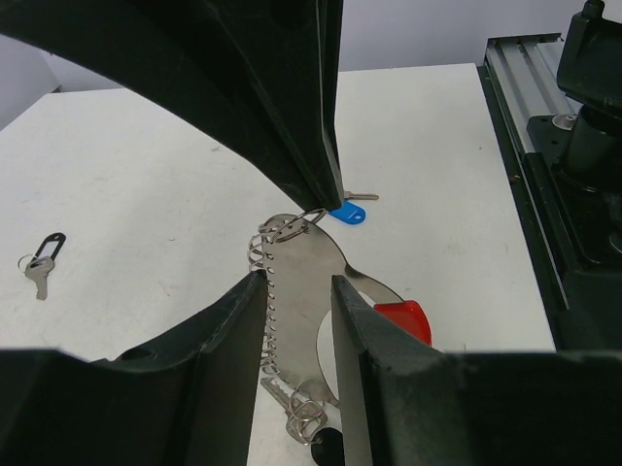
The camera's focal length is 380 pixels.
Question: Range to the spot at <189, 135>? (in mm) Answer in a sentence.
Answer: Seen from the camera, the spot at <189, 135> lies at a depth of 493 mm.

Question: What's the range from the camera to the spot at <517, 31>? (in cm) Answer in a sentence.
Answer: From where the picture was taken, the spot at <517, 31> is about 52.8 cm away.

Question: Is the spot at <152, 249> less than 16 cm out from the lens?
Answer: Nope.

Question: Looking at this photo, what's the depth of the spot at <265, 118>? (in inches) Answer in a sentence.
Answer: The spot at <265, 118> has a depth from the camera of 3.8 in.

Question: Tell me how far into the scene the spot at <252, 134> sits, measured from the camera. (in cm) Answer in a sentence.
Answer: The depth of the spot at <252, 134> is 9.6 cm.

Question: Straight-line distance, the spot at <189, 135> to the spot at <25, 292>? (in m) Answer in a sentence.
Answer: Measured in 3D, the distance from the spot at <189, 135> to the spot at <25, 292> is 0.256 m.

